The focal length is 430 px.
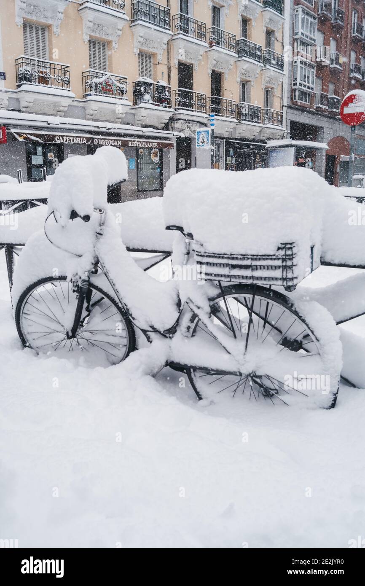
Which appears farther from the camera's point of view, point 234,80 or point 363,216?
point 234,80

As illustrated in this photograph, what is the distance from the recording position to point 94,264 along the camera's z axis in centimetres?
267

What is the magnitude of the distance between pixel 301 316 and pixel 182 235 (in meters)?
0.80

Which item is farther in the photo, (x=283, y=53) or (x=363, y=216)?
(x=283, y=53)

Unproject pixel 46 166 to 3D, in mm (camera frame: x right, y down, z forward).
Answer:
(-5078, -4701, 16172)

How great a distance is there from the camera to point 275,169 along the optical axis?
7.14ft

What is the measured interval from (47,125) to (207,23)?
12423 millimetres

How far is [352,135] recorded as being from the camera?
6059 mm

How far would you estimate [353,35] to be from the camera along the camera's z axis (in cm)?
3139

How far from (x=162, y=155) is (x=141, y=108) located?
8.63ft

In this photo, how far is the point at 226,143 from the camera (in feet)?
75.9

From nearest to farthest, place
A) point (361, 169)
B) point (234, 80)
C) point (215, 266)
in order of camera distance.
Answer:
1. point (215, 266)
2. point (234, 80)
3. point (361, 169)

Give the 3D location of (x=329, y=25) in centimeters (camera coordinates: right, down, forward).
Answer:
(978, -1778, 2891)

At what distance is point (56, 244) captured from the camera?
8.93 ft

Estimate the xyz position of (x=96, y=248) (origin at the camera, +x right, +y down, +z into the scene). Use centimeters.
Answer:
(-52, -27, 264)

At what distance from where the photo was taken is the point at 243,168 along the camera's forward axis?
2455 cm

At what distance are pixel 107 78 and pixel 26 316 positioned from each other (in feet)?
54.7

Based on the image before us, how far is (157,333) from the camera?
8.45 feet

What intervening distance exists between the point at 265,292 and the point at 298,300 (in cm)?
18

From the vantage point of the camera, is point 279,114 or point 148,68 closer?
point 148,68

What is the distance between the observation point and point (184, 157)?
22.0 meters

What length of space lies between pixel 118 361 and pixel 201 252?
1087mm

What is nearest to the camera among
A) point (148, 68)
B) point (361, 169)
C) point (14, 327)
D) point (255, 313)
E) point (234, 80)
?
point (255, 313)
